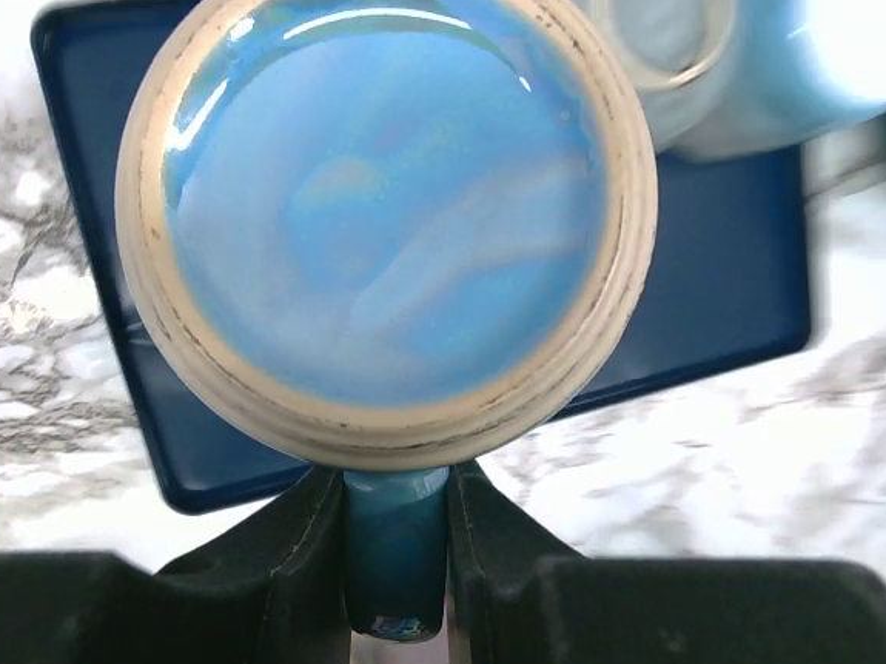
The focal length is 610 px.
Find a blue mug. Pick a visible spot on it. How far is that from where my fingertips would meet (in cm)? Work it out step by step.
Where the fingertips would meet: at (401, 450), depth ≈ 14.9 cm
Blue mug: at (393, 213), depth ≈ 9.8 cm
Ahead = object depth - fingertip depth = 9.8 - 14.9 = -5.1 cm
Right of the fingertips ≈ 0.1 cm
Down from the fingertips ≈ -4.5 cm
Total distance = √(ahead² + right² + down²) = √((-5.1)² + 0.1² + (-4.5)²) = 6.8 cm
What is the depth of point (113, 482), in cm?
27.7
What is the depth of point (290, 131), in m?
0.098
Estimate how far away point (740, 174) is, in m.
0.327
